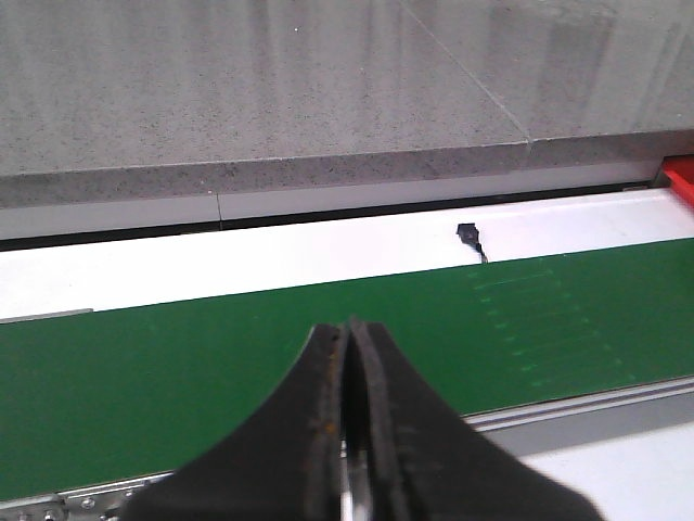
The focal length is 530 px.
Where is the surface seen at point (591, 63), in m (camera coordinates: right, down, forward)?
(0.386, -0.274, 0.850)

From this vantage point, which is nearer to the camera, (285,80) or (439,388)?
(439,388)

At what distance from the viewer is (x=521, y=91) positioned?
74.9 centimetres

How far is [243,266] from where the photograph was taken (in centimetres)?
58.6

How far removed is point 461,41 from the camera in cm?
91.4

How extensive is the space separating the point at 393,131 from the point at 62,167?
1.191 feet

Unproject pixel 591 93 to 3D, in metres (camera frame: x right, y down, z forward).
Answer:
(0.341, -0.199, 0.750)

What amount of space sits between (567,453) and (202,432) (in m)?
0.285

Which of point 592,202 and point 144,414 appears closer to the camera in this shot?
point 144,414

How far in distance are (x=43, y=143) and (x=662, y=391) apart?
63.3cm

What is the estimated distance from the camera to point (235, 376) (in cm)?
39.1

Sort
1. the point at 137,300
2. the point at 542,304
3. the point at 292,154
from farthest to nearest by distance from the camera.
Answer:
the point at 292,154, the point at 137,300, the point at 542,304

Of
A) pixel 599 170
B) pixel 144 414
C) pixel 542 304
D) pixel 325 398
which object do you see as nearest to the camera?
pixel 325 398

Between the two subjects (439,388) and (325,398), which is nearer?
(325,398)

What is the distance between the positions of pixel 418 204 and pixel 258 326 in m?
0.319

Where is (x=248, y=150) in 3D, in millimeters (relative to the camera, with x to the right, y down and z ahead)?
(-110, -96, 592)

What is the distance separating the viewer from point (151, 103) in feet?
2.208

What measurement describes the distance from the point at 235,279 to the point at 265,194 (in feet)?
0.361

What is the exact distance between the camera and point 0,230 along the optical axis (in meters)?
0.585

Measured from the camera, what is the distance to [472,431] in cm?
7.3

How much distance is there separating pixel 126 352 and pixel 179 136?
291 millimetres

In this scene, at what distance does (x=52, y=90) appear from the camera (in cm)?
68.7

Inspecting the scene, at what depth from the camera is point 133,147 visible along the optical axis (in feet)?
1.927
